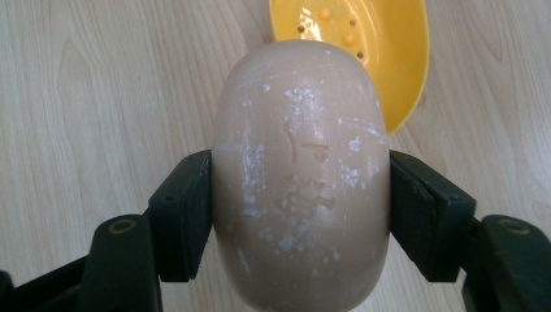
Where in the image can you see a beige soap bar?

(x=302, y=176)

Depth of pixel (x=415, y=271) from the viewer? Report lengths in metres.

0.181

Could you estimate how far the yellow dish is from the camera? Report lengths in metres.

0.170

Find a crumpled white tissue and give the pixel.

Crumpled white tissue not visible

